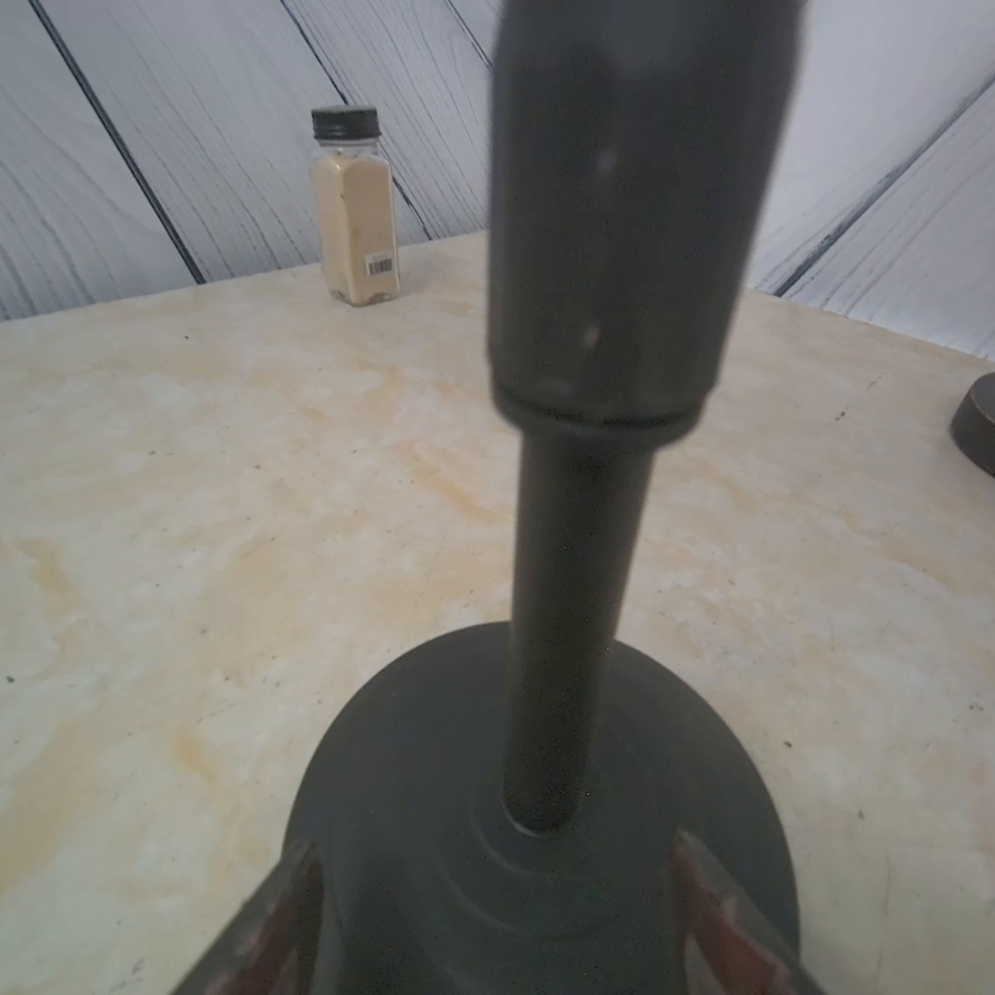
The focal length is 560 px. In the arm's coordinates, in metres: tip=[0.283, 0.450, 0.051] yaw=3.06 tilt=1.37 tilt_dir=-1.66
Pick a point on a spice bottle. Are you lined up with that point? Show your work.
Spice bottle: pixel (348, 163)
Where the gripper would land if it went straight down: (499, 848)
Gap right in the picture ≈ -0.096 m
Gap up in the picture ≈ 0.358 m
Picture right, in the arm's axes = (cos(yaw), sin(yaw)) = (cos(3.06), sin(3.06)) = (-0.997, 0.082)
Picture up, in the arm's axes = (-sin(yaw), cos(yaw)) = (-0.082, -0.997)
Move = gap right × picture right + gap up × picture up = -0.096 × (-0.997, 0.082) + 0.358 × (-0.082, -0.997) = (0.066, -0.365) m
Goal = tip + move = (0.283, 0.450) + (0.066, -0.365) = (0.349, 0.085) m
Length of the move = √(0.066² + (-0.365)²) = 0.371 m
Lined up (within 0.02 m)? 0.371 ≥ 0.02, so no
